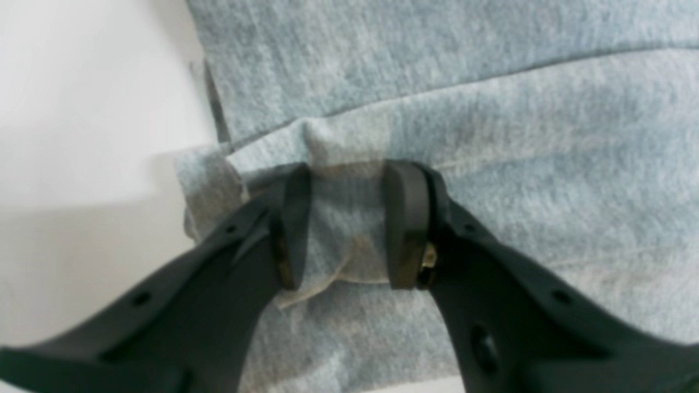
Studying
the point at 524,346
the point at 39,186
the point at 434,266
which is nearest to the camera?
the point at 524,346

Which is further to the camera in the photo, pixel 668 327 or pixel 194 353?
pixel 668 327

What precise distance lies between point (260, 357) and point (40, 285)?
13.2cm

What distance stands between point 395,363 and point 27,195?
0.18m

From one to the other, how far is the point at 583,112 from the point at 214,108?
12.7 centimetres

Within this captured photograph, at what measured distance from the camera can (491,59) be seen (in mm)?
97

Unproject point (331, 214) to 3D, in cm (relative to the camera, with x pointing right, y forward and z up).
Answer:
(-0.9, 10.8, -0.5)

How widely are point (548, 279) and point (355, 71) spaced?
0.08m

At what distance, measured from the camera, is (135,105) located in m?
0.12

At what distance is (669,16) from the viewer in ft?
0.30

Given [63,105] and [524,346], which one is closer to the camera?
[524,346]

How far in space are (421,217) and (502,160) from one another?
0.139 feet

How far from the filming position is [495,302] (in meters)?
0.07

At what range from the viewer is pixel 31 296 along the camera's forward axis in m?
0.15

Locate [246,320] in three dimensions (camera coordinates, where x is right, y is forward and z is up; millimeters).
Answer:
(-31, 83, -34)

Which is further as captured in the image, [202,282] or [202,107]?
[202,107]

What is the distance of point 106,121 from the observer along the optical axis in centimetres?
12.2

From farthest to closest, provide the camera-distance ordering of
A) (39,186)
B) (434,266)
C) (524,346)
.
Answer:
(39,186) → (434,266) → (524,346)

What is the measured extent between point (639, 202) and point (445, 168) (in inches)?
2.78

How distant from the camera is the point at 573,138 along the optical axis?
3.95 inches

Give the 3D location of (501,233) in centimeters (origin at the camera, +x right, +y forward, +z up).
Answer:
(5.3, 10.8, -1.2)

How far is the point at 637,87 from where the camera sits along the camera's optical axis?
92 mm

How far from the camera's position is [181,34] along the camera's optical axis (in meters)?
0.11
